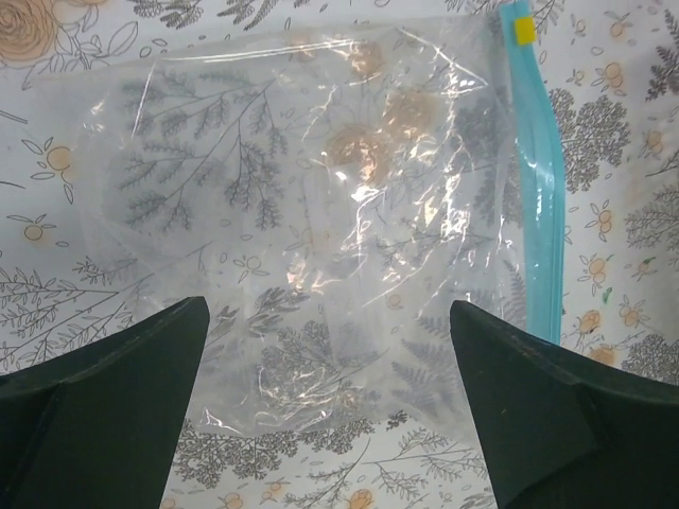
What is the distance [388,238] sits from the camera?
261 millimetres

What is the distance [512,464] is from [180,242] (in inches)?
7.76

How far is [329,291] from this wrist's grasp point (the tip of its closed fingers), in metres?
0.113

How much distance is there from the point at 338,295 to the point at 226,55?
150mm

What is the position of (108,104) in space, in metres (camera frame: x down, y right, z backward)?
(-0.079, -0.114, -0.210)

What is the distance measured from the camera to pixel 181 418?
0.128m

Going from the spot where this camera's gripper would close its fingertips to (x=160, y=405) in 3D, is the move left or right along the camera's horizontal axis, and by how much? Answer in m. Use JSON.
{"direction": "left", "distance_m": 0.045}

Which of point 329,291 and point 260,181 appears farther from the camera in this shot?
point 329,291

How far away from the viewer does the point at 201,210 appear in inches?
9.19

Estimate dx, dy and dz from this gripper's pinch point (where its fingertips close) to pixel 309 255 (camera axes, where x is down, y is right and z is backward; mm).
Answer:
(-20, -12, -104)

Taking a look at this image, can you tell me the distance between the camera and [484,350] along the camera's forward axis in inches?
4.58

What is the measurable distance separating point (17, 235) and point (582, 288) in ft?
1.193

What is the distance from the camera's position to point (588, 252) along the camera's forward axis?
0.973ft

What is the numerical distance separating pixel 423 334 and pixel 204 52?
217 mm

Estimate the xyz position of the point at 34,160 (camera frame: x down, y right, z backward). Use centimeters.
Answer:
(-5.0, -15.1, -21.0)

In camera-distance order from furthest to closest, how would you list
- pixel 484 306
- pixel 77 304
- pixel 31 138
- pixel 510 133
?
pixel 484 306 → pixel 510 133 → pixel 77 304 → pixel 31 138

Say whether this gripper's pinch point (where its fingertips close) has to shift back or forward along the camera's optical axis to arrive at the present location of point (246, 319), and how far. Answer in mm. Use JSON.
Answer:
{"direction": "forward", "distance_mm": 106}

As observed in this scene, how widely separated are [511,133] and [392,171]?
0.270 feet

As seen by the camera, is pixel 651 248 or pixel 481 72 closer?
pixel 481 72

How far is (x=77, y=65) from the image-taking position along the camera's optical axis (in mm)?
203

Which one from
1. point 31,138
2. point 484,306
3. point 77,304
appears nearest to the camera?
point 31,138

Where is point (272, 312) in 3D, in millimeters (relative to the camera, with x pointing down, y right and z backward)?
(33, -36, -258)

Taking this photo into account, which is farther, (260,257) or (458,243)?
(458,243)

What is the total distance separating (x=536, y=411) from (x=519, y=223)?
0.215m

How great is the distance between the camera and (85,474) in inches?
3.06

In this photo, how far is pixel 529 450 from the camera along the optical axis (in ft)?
0.296

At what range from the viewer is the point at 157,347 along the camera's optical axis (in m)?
0.109
